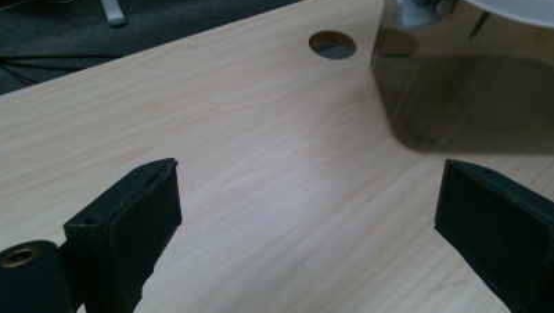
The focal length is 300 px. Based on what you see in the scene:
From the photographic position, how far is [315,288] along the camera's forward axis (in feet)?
0.575

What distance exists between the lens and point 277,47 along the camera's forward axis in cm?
30.1

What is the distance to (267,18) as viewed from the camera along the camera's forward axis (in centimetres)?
33.0

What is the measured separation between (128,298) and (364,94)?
0.247 metres

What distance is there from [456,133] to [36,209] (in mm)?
316

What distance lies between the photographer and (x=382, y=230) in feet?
0.650

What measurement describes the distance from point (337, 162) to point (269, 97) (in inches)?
3.31

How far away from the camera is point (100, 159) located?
21.8cm

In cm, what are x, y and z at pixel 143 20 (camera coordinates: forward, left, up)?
(138.5, 61.9, 63.1)

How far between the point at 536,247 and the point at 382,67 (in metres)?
0.258

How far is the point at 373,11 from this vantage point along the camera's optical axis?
13.75 inches

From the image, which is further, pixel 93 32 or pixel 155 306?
pixel 93 32

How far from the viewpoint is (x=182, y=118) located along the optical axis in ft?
0.798

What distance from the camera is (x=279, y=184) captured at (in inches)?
8.38

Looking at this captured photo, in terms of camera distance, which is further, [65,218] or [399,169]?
[399,169]

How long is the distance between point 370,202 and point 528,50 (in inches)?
11.06

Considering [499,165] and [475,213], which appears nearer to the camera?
[475,213]

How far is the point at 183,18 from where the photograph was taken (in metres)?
1.405

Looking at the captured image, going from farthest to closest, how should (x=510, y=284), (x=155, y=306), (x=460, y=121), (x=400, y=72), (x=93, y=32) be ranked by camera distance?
(x=93, y=32) > (x=400, y=72) > (x=460, y=121) > (x=155, y=306) > (x=510, y=284)

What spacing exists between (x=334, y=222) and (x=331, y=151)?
0.058 meters

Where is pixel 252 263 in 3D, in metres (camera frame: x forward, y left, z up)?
(0.182, 0.015, -0.065)

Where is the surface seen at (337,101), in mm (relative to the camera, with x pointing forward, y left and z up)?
(262, -53, 48)

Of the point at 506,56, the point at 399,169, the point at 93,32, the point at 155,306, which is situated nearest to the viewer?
the point at 155,306
